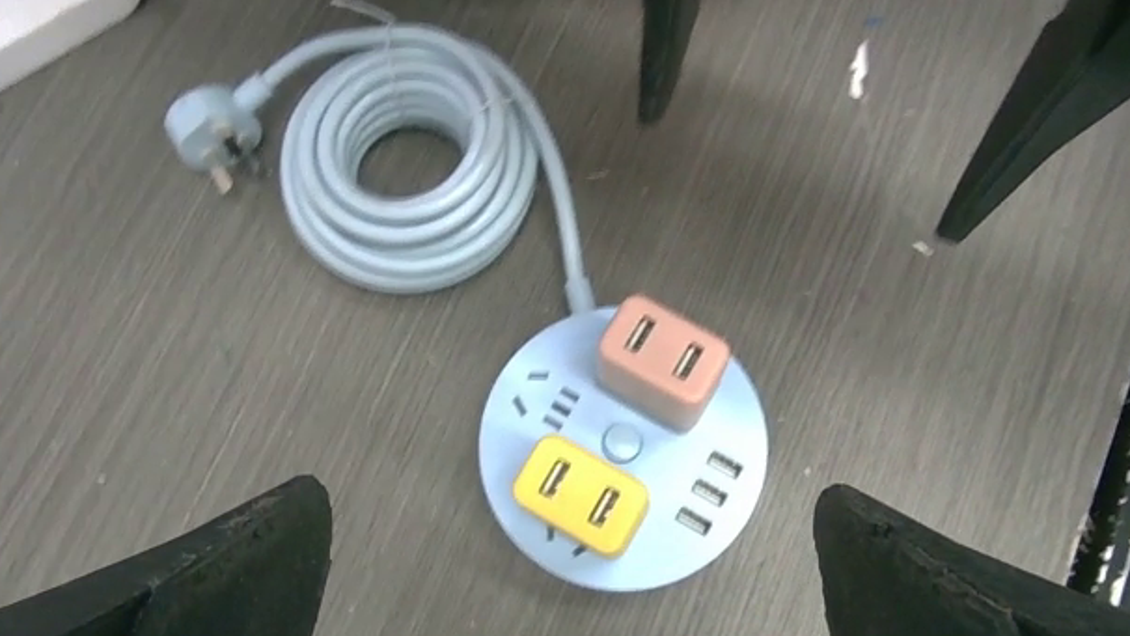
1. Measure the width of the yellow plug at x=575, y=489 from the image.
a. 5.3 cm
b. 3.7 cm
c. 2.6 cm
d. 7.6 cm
c.
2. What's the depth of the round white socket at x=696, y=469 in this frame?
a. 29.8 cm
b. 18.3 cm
a.
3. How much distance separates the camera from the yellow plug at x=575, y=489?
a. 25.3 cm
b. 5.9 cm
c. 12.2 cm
a.
